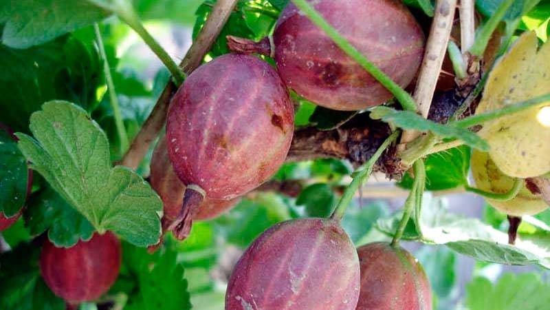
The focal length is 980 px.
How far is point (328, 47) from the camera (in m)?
0.150
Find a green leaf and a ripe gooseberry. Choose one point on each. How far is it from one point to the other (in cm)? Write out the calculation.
Green leaf: pixel (91, 173), depth ~ 16.3 cm
Ripe gooseberry: pixel (227, 131), depth ~ 14.7 cm
Offset across the image ~ 2.4 cm
Depth offset = 16.3 - 14.7 = 1.6 cm
Total distance = sqrt(offset across the image**2 + depth offset**2) = sqrt(2.4**2 + 1.6**2) = 2.9 cm
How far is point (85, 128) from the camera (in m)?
0.156
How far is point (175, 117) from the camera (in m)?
0.151
